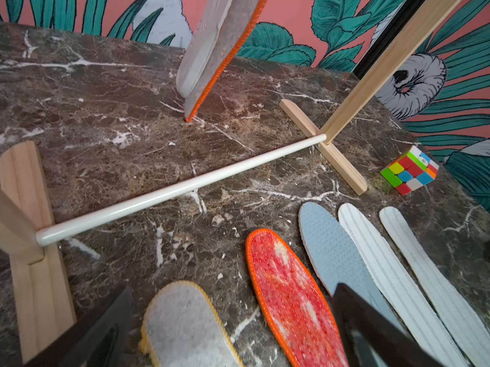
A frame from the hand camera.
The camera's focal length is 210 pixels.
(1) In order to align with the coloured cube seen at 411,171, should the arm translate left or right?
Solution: For the coloured cube seen at 411,171, it's right.
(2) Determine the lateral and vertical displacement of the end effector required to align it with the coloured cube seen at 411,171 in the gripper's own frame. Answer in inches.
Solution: The alignment correction needed for the coloured cube seen at 411,171 in the end effector's frame is 12.8 in right and 2.7 in down.
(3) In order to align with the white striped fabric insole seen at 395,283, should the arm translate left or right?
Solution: For the white striped fabric insole seen at 395,283, it's right.
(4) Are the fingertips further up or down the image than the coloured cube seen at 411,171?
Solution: In the image, the fingertips appear further down.
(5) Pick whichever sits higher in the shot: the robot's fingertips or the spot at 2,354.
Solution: The robot's fingertips are higher in the shot.
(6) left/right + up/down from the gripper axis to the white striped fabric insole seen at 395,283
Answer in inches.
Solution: The alignment correction needed for the white striped fabric insole seen at 395,283 in gripper coordinates is 8.7 in right and 6.1 in down.
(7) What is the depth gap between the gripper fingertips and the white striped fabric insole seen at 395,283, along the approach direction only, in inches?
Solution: Looks like 4.8 in.
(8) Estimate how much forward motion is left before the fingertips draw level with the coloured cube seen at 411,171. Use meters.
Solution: 0.271 m from the fingertips.
